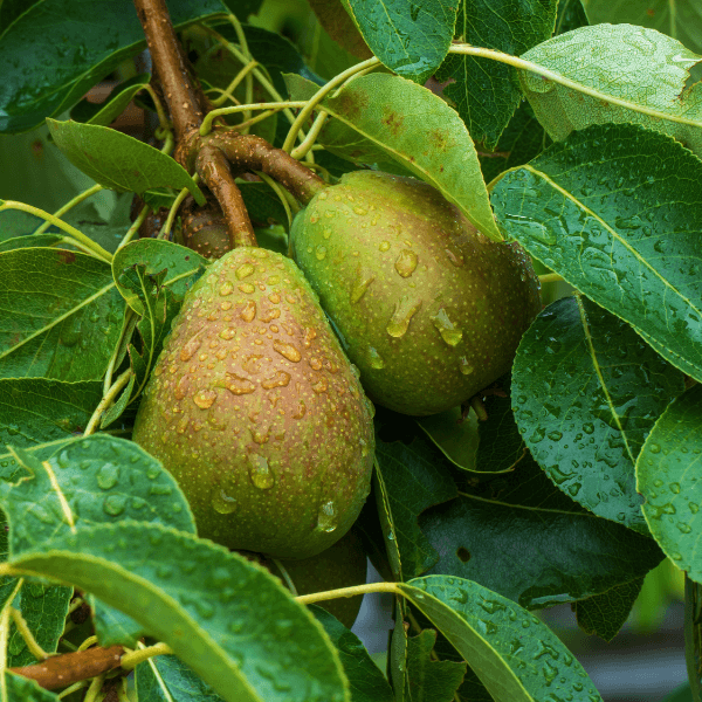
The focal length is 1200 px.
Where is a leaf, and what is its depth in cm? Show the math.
Pixel: (522, 524)
Opposite edges: (419, 517), (655, 564)
Span in pixels = √((655 - 419)² + (564 - 517)²) = 241 px
Physical span ≈ 7.1 cm
Depth = focal length · physical span / span in pixels = 1200 · 7.1 / 241 = 35.4 cm
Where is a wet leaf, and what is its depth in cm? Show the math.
Pixel: (590, 403)
Opposite edges: (569, 297), (613, 520)
Span in pixels = √((613 - 569)² + (520 - 297)²) = 227 px
Physical span ≈ 6.1 cm
Depth = focal length · physical span / span in pixels = 1200 · 6.1 / 227 = 32.2 cm
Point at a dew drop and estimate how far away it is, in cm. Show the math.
Pixel: (401, 316)
Opposite edges: (391, 336), (411, 300)
Span in pixels = √((411 - 391)² + (336 - 300)²) = 41 px
Physical span ≈ 1.1 cm
Depth = focal length · physical span / span in pixels = 1200 · 1.1 / 41 = 32.2 cm
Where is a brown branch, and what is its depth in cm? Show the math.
Pixel: (269, 163)
Opposite edges: (214, 135), (321, 190)
Span in pixels = √((321 - 214)² + (190 - 135)²) = 120 px
Physical span ≈ 3.6 cm
Depth = focal length · physical span / span in pixels = 1200 · 3.6 / 120 = 36.0 cm
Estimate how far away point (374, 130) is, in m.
0.335
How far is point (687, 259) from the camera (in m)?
0.309
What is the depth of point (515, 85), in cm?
35.2
